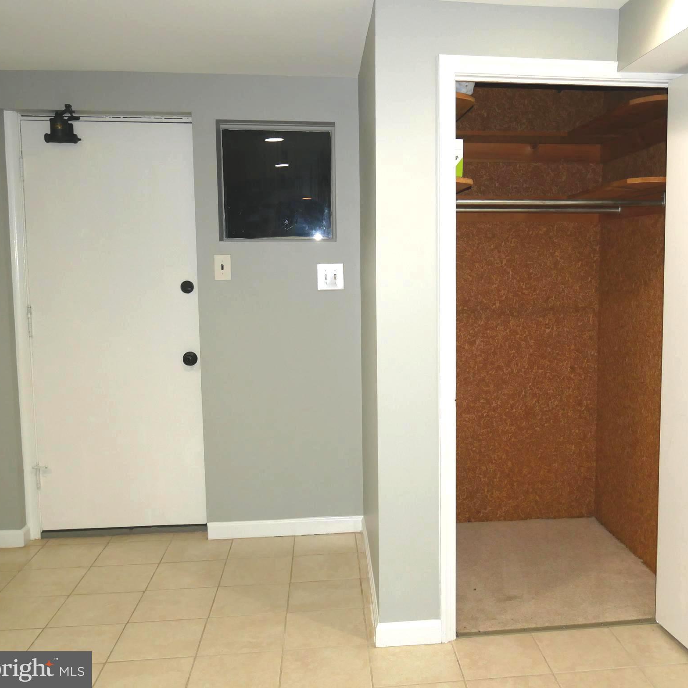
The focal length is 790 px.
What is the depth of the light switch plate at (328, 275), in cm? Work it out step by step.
Opposite edges: (316, 277), (343, 277)
Actual size ≈ 13.4 cm
Size in the image = 343 − 316 = 27 px
Depth = focal length × actual size / size in the image = 790 × 13.4 / 27 = 392.1 cm
